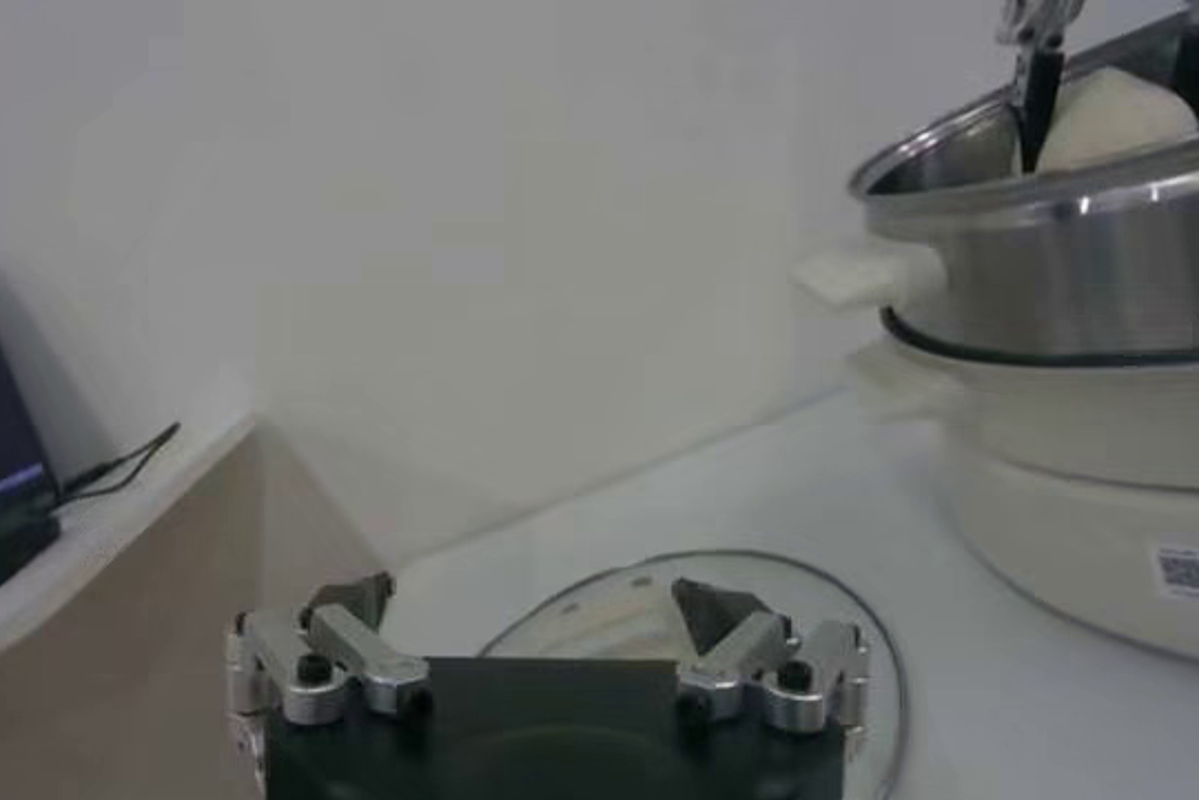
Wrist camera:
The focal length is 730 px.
The estimated length of the handle @ (874, 273) is 7 cm.
